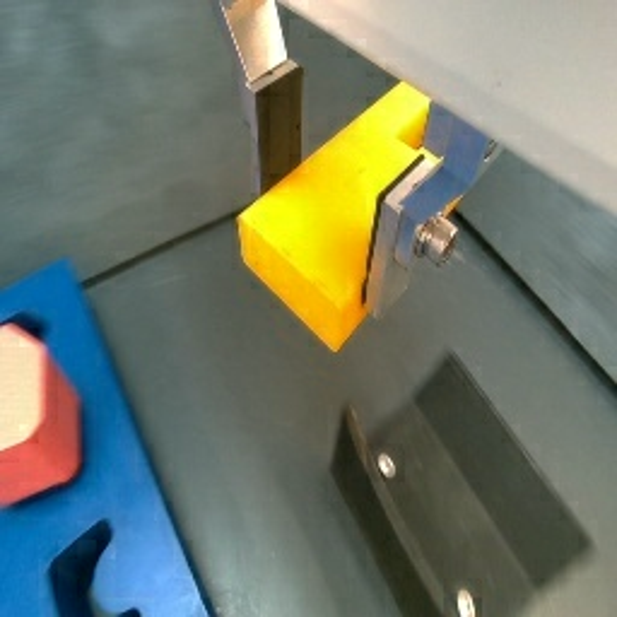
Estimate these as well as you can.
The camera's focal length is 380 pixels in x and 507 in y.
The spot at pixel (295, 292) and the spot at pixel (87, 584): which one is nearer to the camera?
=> The spot at pixel (295, 292).
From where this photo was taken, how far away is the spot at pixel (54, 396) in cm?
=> 19.0 centimeters.
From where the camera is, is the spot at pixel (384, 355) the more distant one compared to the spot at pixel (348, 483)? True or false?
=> True.
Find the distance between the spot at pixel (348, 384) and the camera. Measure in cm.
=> 30.0 centimeters.
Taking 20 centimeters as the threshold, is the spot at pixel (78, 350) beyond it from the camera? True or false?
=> True.
